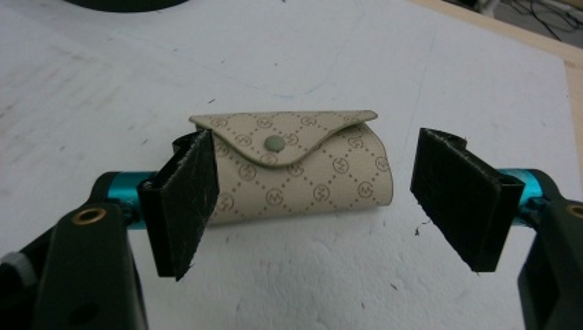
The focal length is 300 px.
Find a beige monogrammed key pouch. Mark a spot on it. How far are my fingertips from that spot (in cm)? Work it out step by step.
Where the fingertips would meet: at (314, 182), depth ~ 11.2 cm
Beige monogrammed key pouch: at (303, 162), depth ~ 15.3 cm
Ahead = object depth - fingertip depth = 15.3 - 11.2 = 4.1 cm
Right of the fingertips ~ -0.3 cm
Down from the fingertips ~ -0.7 cm
Straight-line distance = sqrt(ahead**2 + right**2 + down**2) = sqrt(4.1**2 + (-0.3)**2 + (-0.7)**2) = 4.2 cm
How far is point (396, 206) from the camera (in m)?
0.176
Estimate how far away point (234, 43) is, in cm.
24.0
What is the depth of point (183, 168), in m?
0.083
